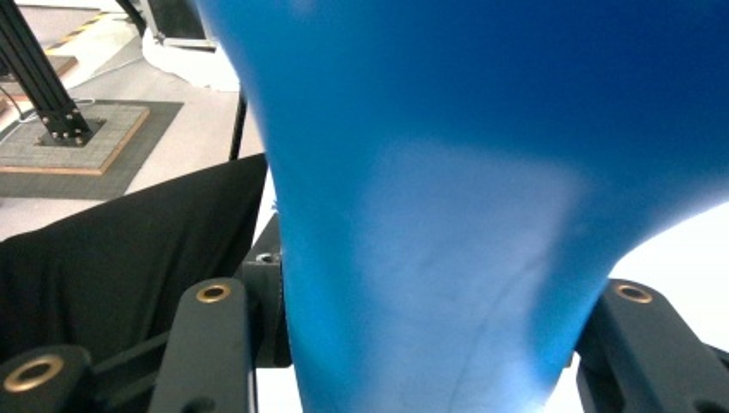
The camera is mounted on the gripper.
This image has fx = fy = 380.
From the camera, how far is the bottle @ (465,214)?
-> 0.05 m
What's the distance to the surface at (102,33) from the camera position?
a. 0.45 m b. 0.75 m c. 2.07 m d. 1.25 m
-> c
Does the surface at (110,197) appear closer to the camera than the surface at (382,329) in this picture?
a. Yes b. No
-> b
What is the distance between the camera and the surface at (513,334)?
a. 0.06 m b. 0.01 m c. 0.03 m
-> a
